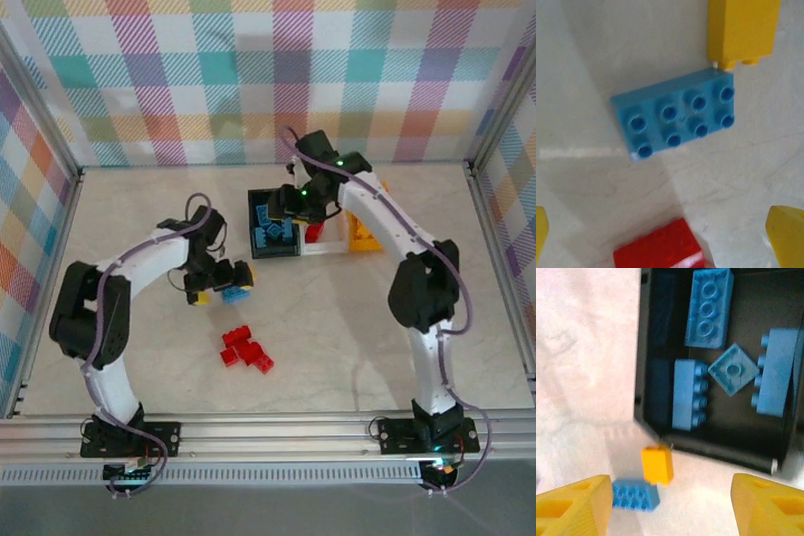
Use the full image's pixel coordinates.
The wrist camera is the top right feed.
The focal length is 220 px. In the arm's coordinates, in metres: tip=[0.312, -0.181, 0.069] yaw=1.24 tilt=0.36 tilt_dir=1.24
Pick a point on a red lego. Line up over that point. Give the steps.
Red lego: at (662, 248)
Going straight down, the gripper lands at: (626, 157)
Gap right in the picture ≈ 0.017 m
Gap up in the picture ≈ -0.074 m
Picture right, in the arm's axes = (cos(yaw), sin(yaw)) = (cos(1.24), sin(1.24)) = (0.325, 0.946)
Picture up, in the arm's axes = (-sin(yaw), cos(yaw)) = (-0.946, 0.325)
Move = gap right · picture right + gap up · picture up = 0.017 · (0.325, 0.946) + (-0.074) · (-0.946, 0.325) = (0.076, -0.008) m
Target = tip + move = (0.312, -0.181) + (0.076, -0.008) = (0.388, -0.189) m
Length of the move = √(0.076² + (-0.008)²) = 0.076 m
Lined up before moving (within 0.02 m)? 0.076 ≥ 0.02, so no
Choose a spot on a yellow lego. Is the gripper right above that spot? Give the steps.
Yellow lego: at (741, 31)
Going straight down, the gripper lands at: (626, 157)
Gap right in the picture ≈ 0.057 m
Gap up in the picture ≈ 0.070 m
Picture right, in the arm's axes = (cos(yaw), sin(yaw)) = (cos(1.24), sin(1.24)) = (0.325, 0.946)
Picture up, in the arm's axes = (-sin(yaw), cos(yaw)) = (-0.946, 0.325)
Move = gap right · picture right + gap up · picture up = 0.057 · (0.325, 0.946) + 0.070 · (-0.946, 0.325) = (-0.048, 0.077) m
Target = tip + move = (0.312, -0.181) + (-0.048, 0.077) = (0.264, -0.104) m
Length of the move = √((-0.048)² + 0.077²) = 0.091 m
Lined up (within 0.02 m)? 0.091 ≥ 0.02, so no
